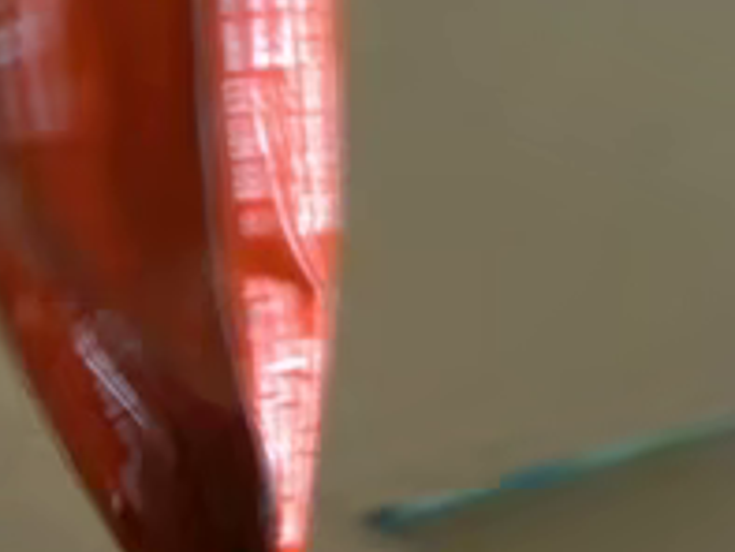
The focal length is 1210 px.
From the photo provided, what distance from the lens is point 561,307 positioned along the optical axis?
0.633 metres

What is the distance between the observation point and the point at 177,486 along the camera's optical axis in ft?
0.263

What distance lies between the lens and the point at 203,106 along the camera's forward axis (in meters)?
0.075

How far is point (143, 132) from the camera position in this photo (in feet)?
0.246

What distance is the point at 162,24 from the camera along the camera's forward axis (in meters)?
0.074

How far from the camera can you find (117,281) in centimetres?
7.7

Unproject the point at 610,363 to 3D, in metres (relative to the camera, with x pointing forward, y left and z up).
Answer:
(0.697, -0.133, -0.048)

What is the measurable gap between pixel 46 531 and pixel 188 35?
49.6 centimetres

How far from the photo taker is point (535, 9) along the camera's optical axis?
443mm

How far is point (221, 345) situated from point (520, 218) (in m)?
0.488

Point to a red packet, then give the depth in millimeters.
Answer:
(132, 24), 74 millimeters

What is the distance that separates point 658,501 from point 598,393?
15.9 cm

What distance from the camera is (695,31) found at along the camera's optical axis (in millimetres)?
466

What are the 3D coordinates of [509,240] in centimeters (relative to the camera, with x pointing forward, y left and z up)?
(57.3, -6.4, 1.7)

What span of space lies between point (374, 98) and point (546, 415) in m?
0.328
